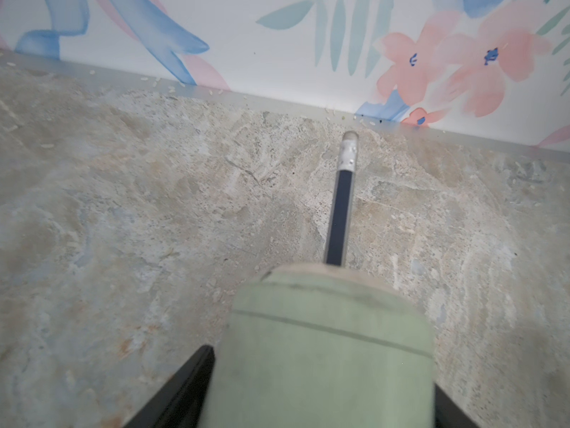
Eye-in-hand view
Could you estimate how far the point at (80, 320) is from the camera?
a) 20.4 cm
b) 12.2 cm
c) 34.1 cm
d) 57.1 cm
b
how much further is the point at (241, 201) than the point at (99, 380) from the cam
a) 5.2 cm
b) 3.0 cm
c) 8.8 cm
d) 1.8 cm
a
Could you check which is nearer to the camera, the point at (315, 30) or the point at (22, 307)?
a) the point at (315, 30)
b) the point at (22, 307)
b
